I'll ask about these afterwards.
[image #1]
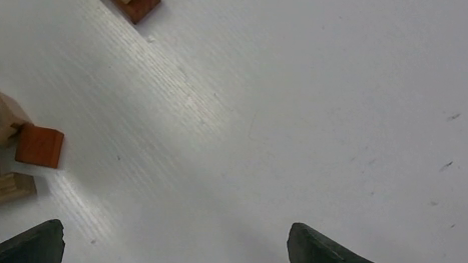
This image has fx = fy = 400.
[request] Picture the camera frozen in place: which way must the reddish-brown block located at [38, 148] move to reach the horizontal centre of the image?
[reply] right
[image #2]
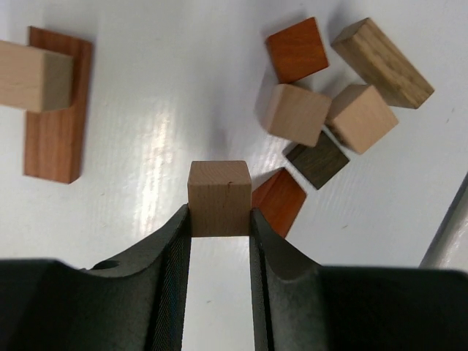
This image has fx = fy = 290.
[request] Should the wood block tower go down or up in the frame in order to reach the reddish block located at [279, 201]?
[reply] down
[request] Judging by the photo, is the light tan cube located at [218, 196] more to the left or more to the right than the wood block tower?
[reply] right
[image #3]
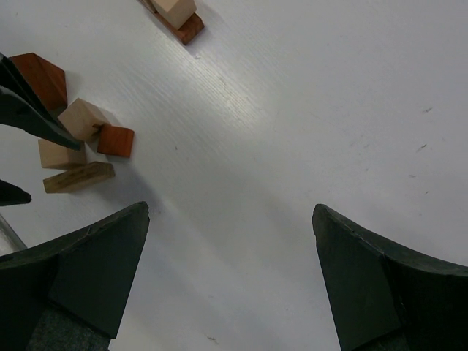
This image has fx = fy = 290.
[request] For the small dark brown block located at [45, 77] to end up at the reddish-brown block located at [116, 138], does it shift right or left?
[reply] right
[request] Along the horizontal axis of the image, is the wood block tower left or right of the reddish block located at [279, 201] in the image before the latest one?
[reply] left
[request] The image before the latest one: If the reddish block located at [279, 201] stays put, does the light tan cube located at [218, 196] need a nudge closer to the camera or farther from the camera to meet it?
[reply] farther
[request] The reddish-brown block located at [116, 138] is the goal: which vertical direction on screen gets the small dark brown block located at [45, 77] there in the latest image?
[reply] down
